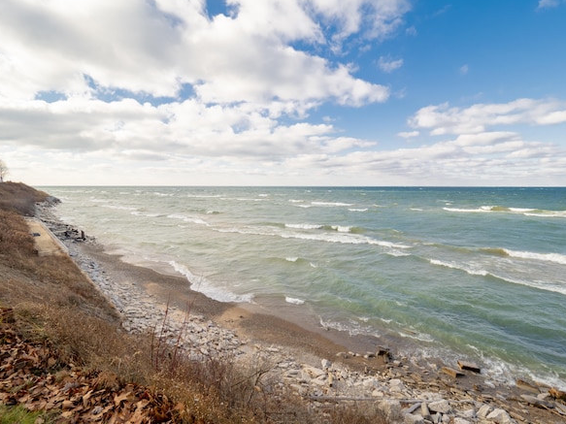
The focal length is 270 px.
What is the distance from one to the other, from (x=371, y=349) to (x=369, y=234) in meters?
23.9

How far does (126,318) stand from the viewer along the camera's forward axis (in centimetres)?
1117

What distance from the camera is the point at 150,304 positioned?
13872mm

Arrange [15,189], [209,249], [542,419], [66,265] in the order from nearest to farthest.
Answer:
1. [542,419]
2. [66,265]
3. [209,249]
4. [15,189]

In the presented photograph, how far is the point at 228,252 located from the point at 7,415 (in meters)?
21.2

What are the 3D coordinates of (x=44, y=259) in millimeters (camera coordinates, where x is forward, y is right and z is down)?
(13456, -11591, 2345)

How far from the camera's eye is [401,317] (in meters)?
13.2

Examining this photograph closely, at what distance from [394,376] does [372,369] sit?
78cm

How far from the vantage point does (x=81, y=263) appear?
1888 centimetres

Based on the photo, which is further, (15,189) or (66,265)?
(15,189)

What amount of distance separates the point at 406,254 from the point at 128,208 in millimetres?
64413

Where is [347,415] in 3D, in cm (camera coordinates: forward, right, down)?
(538, 129, 411)

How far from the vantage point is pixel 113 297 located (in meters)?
13.7

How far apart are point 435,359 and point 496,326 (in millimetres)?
4615

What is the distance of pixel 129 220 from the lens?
44350 mm

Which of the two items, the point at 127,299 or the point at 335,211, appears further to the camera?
the point at 335,211

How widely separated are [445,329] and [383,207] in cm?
5903

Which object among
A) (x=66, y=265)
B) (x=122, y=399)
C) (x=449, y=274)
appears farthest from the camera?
(x=449, y=274)

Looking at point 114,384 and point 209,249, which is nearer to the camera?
point 114,384

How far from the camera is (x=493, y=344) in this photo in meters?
10.9

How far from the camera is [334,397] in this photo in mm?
6866

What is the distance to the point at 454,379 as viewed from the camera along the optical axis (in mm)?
8969

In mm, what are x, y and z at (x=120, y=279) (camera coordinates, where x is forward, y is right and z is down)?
(17268, -10169, 4313)
